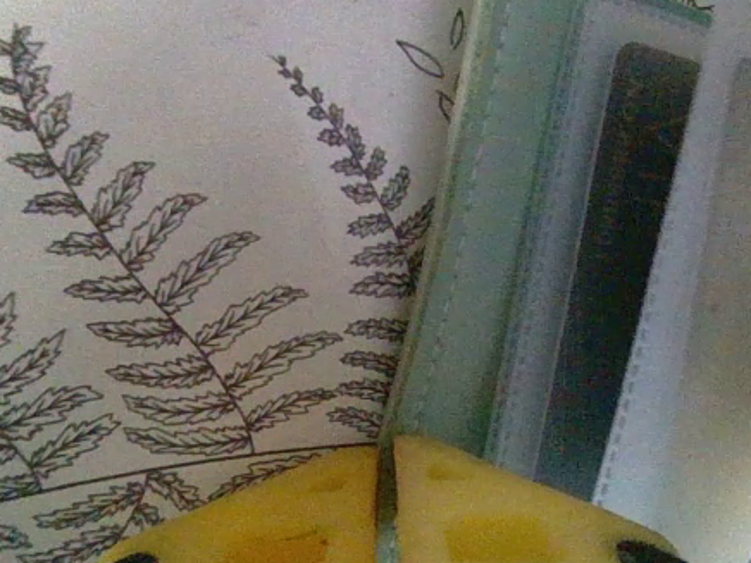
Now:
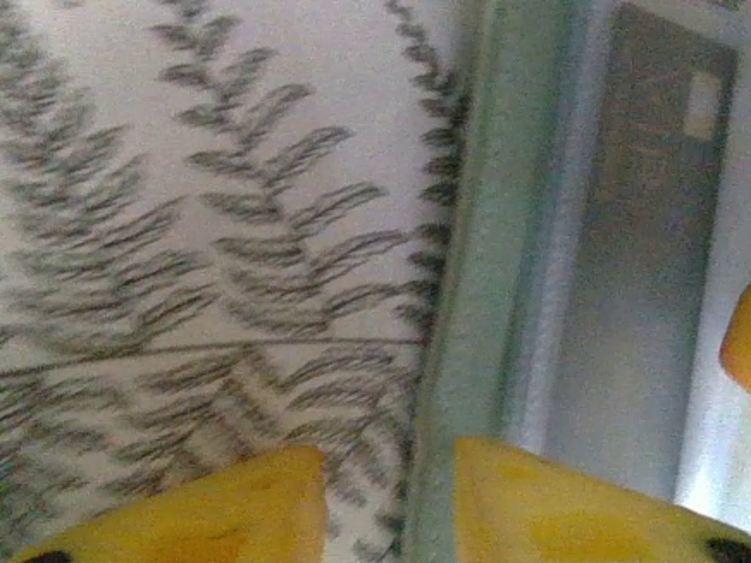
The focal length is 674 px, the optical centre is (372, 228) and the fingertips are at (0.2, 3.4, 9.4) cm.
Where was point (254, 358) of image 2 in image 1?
[167, 482]
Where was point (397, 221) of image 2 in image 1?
[324, 321]
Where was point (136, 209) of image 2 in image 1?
[14, 349]
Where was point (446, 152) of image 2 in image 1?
[382, 238]
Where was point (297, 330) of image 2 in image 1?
[215, 448]
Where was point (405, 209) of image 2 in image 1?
[334, 307]
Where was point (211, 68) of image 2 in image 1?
[82, 191]
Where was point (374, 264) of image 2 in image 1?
[301, 369]
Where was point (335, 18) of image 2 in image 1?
[225, 114]
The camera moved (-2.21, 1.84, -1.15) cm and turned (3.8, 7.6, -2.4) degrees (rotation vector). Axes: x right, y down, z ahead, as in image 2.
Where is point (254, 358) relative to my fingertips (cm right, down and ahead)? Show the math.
Same point in image 1: (167, 482)
Lens distortion: small
With the camera's turn undone = (167, 482) rotated by (-3.8, -7.6, 2.4) degrees = (44, 538)
Shift in x = 44 - 254 = -210 px
Pixels from centre = 44 - 372 = -328 px
Depth = (focal length * move right - pixels from centre * move ahead) / shift = (674 * (-2.21) - (-328) * (-1.15)) / (-210) = (-1489.54 - 377.2) / (-210) = -1866.74 / (-210) = 8.9 cm
Right of the camera = (x - centre x) * depth / focal length = (254 - 372) * 8.9 / 674 = -1.6 cm
Down from the camera = (y - centre y) * depth / focal length = (358 - 228) * 8.9 / 674 = 1.7 cm
Offset = (right, down, depth) - fingertips = (-1.6, 1.7, 8.9) - (0.2, 3.4, 9.4) = (-1.8, -1.7, -0.5) cm
Would closing now pinch that exact spot? maybe
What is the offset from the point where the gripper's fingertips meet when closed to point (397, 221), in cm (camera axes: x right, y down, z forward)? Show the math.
Same point in image 1: (324, 321)
Lens distortion: small
With the camera's turn undone = (324, 321) rotated by (-3.8, -7.6, 2.4) degrees = (227, 365)
Shift in x = 227 - 397 = -170 px
Pixels from centre = 227 - 372 = -145 px
Depth = (focal length * move right - pixels from centre * move ahead) / shift = (674 * (-2.21) - (-145) * (-1.15)) / (-170) = (-1489.54 - 166.75) / (-170) = -1656.29 / (-170) = 9.7 cm
Right of the camera = (x - centre x) * depth / focal length = (397 - 372) * 9.7 / 674 = 0.4 cm
Down from the camera = (y - centre y) * depth / focal length = (221 - 228) * 9.7 / 674 = -0.1 cm
Offset = (right, down, depth) - fingertips = (0.4, -0.1, 9.7) - (0.2, 3.4, 9.4) = (0.2, -3.5, 0.3) cm
Would closing now pinch that exact spot? no
